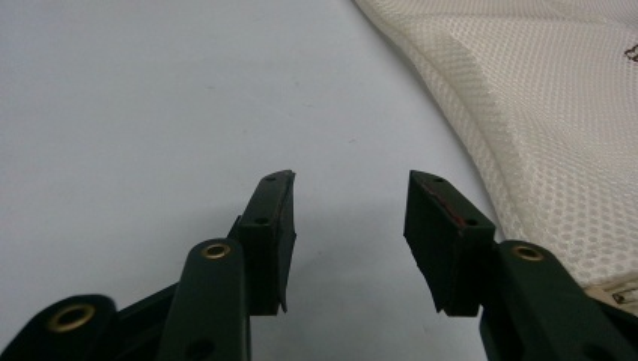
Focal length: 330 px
<question>How far does the surface at 473,100 lie from the point of view of this shot?</question>
<answer>17.2 centimeters</answer>
<question>What distance is there between the surface at 473,100 and the surface at 143,75?</question>
<answer>17.6 centimeters</answer>
<question>Pick the farther one: the surface at 373,236 or the surface at 283,346.</question>
<answer>The surface at 373,236</answer>
<question>The surface at 611,218 vs the surface at 107,291: how much deeper into the scene is the first?</question>
<answer>3.0 centimeters</answer>
<question>Depth reading at the surface at 143,75?</question>
<answer>17.4 centimeters</answer>
